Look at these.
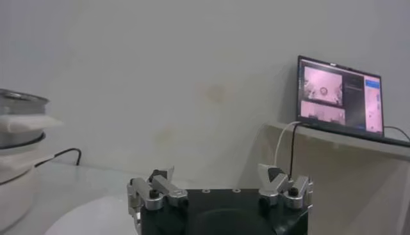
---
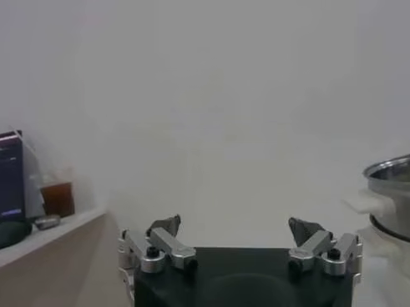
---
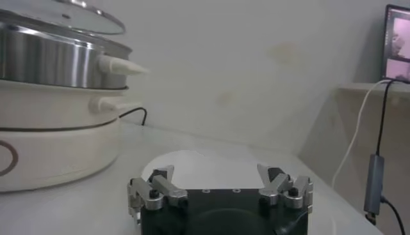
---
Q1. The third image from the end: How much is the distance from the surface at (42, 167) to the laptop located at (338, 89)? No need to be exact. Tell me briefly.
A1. Roughly 100 cm.

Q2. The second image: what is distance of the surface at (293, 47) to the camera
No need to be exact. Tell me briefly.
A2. About 67 cm from the camera.

